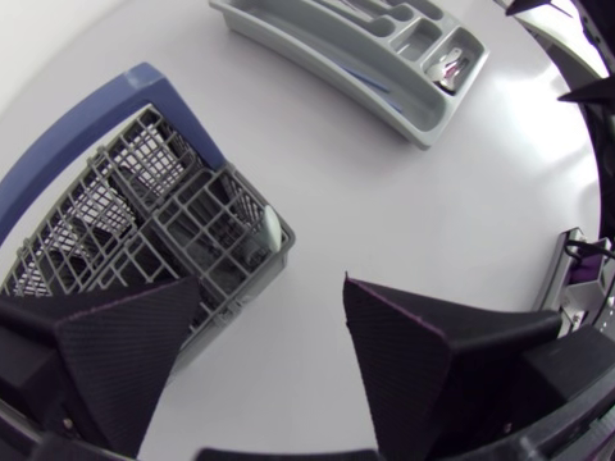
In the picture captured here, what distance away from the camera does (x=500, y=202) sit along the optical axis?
1.021ft

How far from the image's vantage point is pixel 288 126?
31.3cm

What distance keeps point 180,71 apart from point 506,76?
539 millimetres

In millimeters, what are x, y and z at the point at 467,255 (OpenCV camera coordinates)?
(180, 31, 293)

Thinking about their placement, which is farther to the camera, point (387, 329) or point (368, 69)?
point (368, 69)

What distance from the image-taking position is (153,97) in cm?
8.9

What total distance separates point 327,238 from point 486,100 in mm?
332

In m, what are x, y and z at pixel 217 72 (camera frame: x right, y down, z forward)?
(-0.117, -0.207, 0.328)

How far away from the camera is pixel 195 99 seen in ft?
1.036

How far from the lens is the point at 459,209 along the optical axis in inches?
11.99

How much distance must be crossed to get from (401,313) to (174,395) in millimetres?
275

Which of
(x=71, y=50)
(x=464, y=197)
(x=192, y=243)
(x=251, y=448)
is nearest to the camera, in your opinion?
(x=192, y=243)

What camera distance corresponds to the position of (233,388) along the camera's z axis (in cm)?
24.7

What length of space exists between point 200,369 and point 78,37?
2.083 ft

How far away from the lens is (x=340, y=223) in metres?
0.291

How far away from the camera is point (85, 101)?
0.075 metres

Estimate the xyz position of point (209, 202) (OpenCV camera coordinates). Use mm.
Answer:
(-58, -16, 164)

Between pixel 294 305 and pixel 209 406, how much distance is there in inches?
5.41

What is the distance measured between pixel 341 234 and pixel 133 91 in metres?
0.235

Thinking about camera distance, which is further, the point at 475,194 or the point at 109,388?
the point at 475,194

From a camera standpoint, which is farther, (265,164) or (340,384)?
(265,164)

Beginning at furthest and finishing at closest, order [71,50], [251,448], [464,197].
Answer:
1. [71,50]
2. [464,197]
3. [251,448]

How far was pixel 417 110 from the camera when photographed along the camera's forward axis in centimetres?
32.9
